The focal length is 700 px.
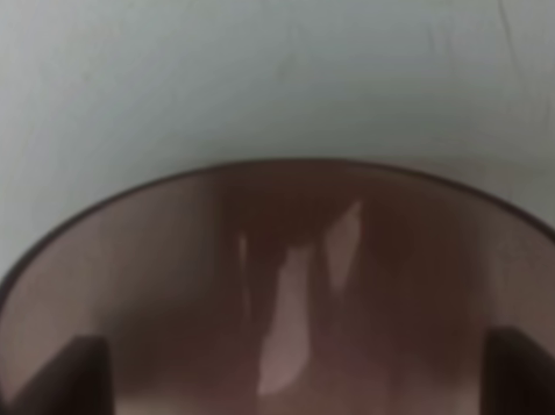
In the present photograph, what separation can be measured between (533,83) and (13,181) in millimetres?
79

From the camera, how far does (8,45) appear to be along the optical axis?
0.10 m

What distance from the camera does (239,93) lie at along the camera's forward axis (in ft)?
0.34

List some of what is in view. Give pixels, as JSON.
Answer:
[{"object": "cup", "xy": [296, 290]}]

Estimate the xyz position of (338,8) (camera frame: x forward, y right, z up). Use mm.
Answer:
(98, 8, 28)

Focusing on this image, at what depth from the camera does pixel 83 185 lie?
4.25 inches

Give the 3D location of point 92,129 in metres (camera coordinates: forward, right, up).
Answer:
(0.104, -0.028, 0.012)

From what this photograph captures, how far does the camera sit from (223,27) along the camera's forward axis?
0.324 feet

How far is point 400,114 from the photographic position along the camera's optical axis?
105 millimetres

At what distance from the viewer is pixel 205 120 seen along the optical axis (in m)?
0.10

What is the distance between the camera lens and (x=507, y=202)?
0.11m

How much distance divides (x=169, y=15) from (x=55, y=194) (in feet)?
0.11

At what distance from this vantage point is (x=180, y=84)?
0.334 feet

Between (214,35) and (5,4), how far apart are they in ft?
0.10
